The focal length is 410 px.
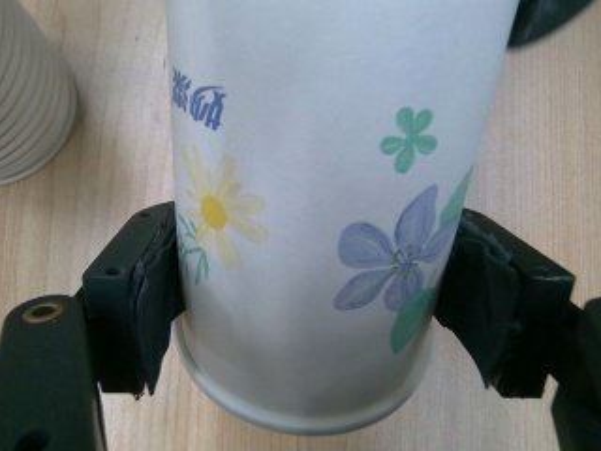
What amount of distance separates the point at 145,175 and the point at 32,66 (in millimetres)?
55

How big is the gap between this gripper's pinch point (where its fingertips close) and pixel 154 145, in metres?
0.091

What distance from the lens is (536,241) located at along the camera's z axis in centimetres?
18.3

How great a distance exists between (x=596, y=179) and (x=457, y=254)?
0.476 ft

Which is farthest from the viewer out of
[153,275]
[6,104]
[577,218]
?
[577,218]

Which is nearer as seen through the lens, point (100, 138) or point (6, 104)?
point (6, 104)

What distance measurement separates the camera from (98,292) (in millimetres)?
66

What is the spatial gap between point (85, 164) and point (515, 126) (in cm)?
18.8

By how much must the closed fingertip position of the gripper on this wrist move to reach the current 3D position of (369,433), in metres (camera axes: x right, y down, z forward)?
(0.027, 0.080, 0.051)

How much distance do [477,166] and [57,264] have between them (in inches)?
7.17

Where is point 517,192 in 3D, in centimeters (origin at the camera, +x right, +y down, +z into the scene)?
(9.3, -1.4, 18.5)

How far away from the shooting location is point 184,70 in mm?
62

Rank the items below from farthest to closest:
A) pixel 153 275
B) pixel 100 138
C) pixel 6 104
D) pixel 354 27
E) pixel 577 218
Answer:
pixel 577 218 > pixel 100 138 > pixel 6 104 > pixel 153 275 > pixel 354 27

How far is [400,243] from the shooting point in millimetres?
67

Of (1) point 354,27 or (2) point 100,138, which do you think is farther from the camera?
(2) point 100,138

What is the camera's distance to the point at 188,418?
0.506ft

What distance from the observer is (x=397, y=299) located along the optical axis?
73 millimetres

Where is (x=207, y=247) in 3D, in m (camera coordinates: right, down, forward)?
(-0.017, 0.004, 0.072)

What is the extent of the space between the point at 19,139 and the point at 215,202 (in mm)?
118

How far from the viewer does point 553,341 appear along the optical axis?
73 millimetres

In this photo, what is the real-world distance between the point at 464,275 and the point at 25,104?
14.7 cm

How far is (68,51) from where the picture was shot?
17.1 centimetres

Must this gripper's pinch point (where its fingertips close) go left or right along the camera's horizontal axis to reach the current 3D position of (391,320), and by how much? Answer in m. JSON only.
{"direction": "right", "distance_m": 0.017}

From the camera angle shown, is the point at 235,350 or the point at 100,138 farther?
the point at 100,138

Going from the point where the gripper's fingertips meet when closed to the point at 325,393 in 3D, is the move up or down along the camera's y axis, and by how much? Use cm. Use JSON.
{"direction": "down", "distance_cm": 3.1}

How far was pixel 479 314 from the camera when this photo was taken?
8.1 cm

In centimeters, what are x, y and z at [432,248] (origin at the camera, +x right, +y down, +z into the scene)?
(2.2, 0.4, 7.2)
